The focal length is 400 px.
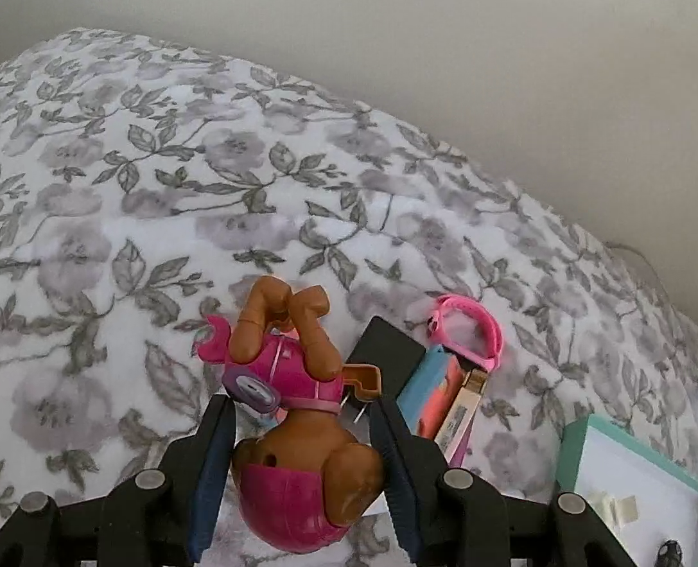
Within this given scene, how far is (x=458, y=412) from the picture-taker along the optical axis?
0.236 metres

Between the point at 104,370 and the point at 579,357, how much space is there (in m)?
0.399

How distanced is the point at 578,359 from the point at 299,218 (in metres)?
0.291

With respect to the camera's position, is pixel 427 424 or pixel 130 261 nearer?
pixel 427 424

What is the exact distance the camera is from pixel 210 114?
39.3 cm

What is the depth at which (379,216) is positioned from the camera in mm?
356

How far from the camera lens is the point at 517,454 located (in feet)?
0.852

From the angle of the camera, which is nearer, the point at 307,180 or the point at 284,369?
the point at 284,369

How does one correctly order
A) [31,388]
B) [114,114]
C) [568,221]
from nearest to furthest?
[31,388]
[114,114]
[568,221]

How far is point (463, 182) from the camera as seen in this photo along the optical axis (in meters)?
0.436

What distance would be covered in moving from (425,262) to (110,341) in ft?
0.826

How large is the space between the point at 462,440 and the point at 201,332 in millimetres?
191

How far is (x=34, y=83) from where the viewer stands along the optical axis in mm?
369

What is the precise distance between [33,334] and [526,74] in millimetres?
566

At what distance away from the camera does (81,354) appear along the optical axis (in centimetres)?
21.0

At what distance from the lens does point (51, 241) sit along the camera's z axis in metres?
0.239

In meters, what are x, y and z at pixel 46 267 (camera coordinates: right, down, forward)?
(-0.226, -0.015, 0.234)

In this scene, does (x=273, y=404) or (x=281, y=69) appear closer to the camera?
(x=273, y=404)

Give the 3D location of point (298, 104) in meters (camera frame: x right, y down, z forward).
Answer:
(-0.055, -0.218, 0.442)

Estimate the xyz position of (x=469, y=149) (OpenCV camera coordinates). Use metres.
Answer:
(0.165, -0.180, 0.497)

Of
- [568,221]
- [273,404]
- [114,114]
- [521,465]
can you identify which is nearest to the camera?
[273,404]

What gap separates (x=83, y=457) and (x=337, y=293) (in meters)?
0.209

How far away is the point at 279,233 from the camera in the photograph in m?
0.304
